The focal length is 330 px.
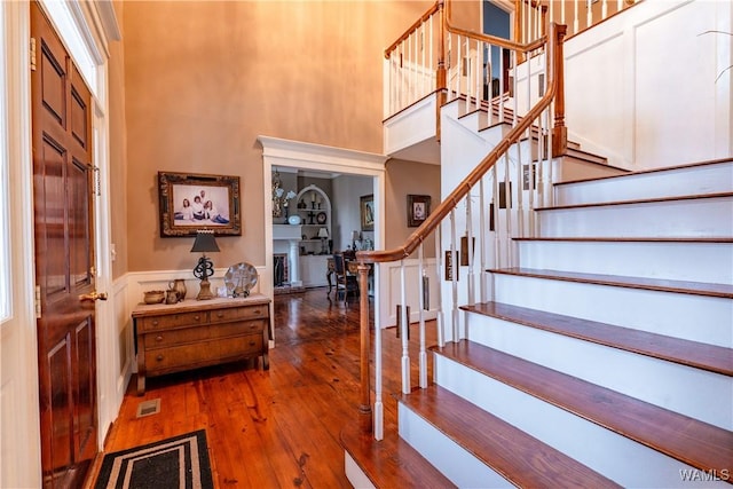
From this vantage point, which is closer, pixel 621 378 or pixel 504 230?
pixel 621 378

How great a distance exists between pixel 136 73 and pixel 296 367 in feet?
10.2

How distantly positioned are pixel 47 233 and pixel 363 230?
22.8 feet

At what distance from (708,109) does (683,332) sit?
7.83 feet

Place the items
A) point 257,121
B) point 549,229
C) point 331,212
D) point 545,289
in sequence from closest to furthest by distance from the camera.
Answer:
point 545,289 < point 549,229 < point 257,121 < point 331,212

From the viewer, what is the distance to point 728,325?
1219 mm

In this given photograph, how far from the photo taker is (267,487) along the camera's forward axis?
169 cm

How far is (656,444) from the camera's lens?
995 mm

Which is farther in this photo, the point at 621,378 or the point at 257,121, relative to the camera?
the point at 257,121

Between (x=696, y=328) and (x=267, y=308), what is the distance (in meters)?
2.97

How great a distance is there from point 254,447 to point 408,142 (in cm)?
337

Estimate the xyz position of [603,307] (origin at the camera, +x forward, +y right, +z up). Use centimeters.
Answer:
(160, 113, -30)

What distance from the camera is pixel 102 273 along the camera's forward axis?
212 cm

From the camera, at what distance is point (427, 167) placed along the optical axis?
16.3ft

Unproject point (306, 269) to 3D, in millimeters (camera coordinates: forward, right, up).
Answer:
(8367, -1506, -631)

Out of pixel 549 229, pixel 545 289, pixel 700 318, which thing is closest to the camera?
pixel 700 318

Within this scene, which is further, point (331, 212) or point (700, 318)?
point (331, 212)

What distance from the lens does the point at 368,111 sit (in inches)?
171

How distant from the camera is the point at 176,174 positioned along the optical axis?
3.22 m

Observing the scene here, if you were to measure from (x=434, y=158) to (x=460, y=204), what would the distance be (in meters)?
1.68

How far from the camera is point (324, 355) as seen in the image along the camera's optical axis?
3.53 metres

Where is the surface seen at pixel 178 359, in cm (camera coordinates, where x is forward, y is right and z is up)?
(284, -160, -97)

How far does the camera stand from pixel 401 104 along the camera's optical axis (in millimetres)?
4238
